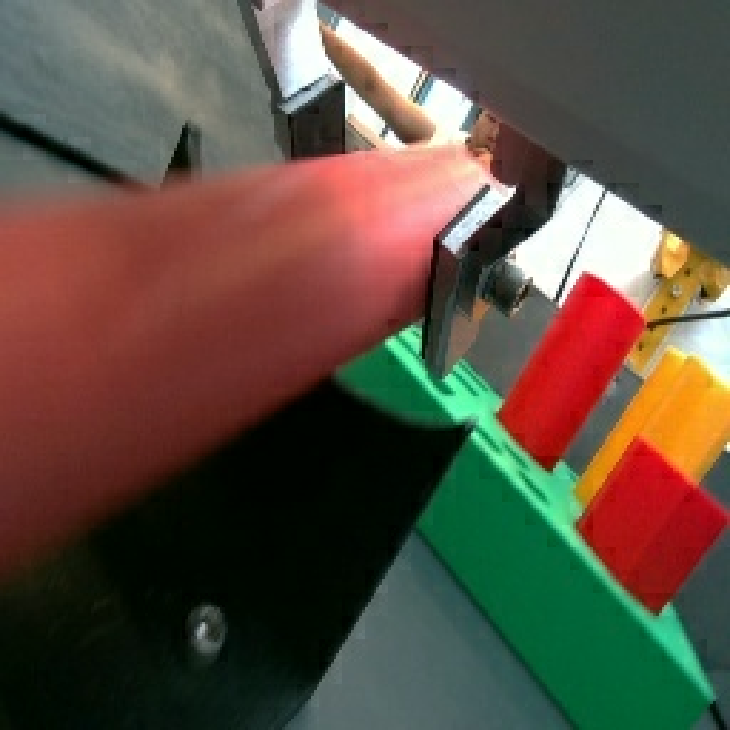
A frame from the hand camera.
pixel (44, 623) camera distance: 0.09 metres
pixel (86, 603) depth: 0.10 metres
pixel (645, 511) distance to camera: 0.22 metres
measured depth of pixel (717, 366): 0.52 metres
